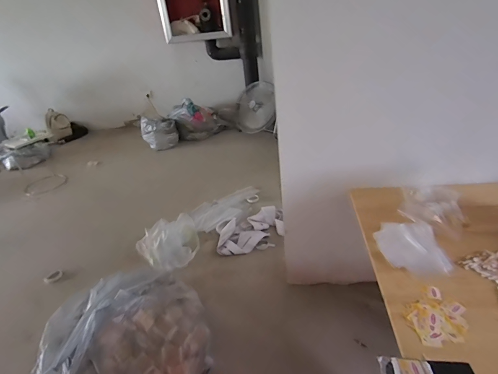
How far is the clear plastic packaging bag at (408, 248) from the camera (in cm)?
89.4
